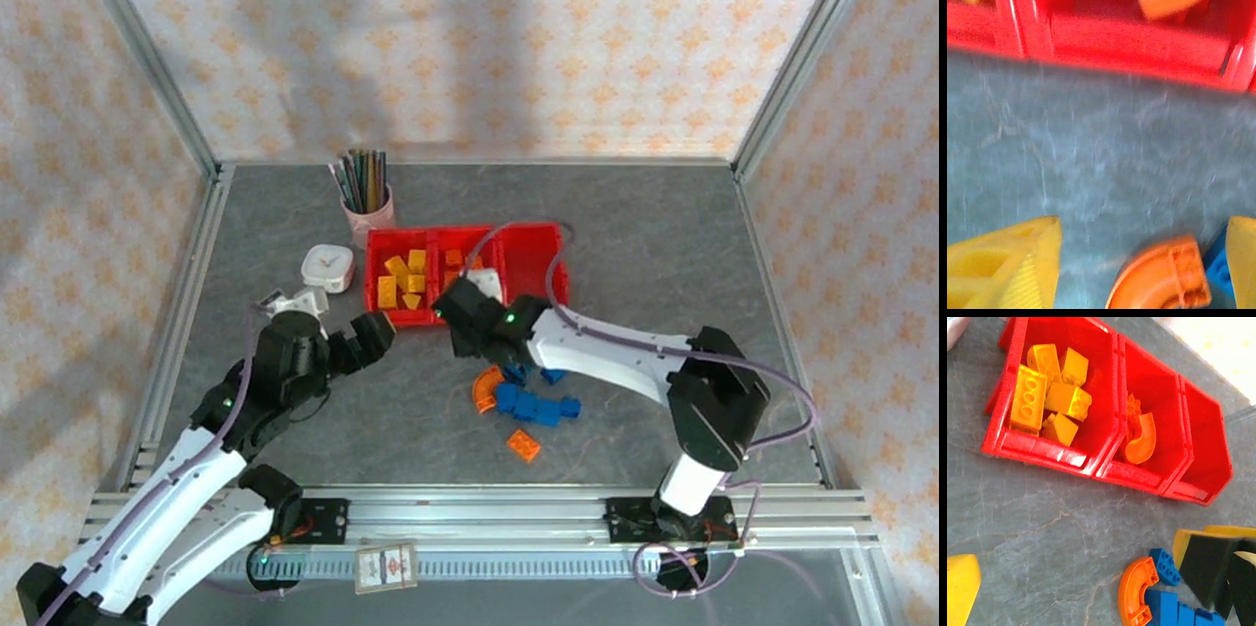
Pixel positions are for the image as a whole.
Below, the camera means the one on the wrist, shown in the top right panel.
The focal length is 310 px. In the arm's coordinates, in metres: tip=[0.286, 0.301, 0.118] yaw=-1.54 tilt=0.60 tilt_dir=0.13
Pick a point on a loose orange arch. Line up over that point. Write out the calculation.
Loose orange arch: pixel (1160, 277)
Spot straight below the gripper: (1155, 195)
Gap right in the picture ≈ 0.003 m
Gap up in the picture ≈ -0.043 m
Picture right, in the arm's axes = (cos(yaw), sin(yaw)) = (cos(-1.54), sin(-1.54)) = (0.031, -1.000)
Picture up, in the arm's axes = (-sin(yaw), cos(yaw)) = (1.000, 0.031)
Move = gap right * picture right + gap up * picture up = 0.003 * (0.031, -1.000) + (-0.043) * (1.000, 0.031) = (-0.043, -0.004) m
Target = tip + move = (0.286, 0.301) + (-0.043, -0.004) = (0.243, 0.297) m
Distance to move = sqrt((-0.043)^2 + (-0.004)^2) = 0.043 m
Lined up already (within 0.02 m)? 0.043 >= 0.02, so no
